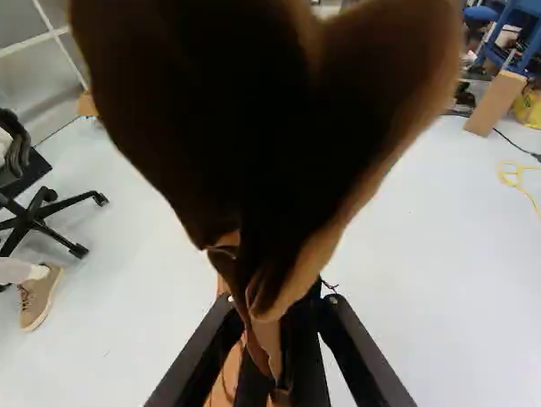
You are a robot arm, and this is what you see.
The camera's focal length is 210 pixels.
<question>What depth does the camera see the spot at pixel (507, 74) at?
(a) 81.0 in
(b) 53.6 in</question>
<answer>b</answer>
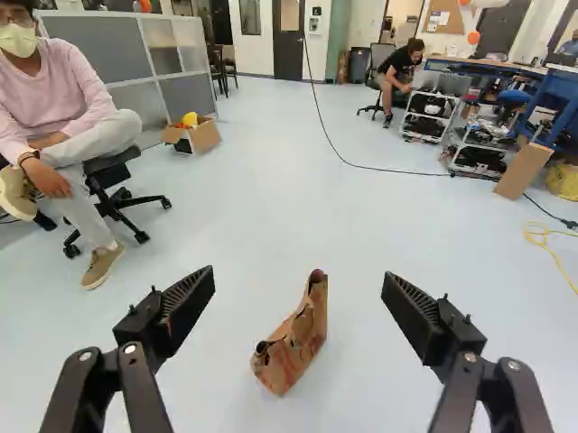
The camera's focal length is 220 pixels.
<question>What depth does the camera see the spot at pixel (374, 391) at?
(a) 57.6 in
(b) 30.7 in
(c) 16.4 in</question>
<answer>b</answer>
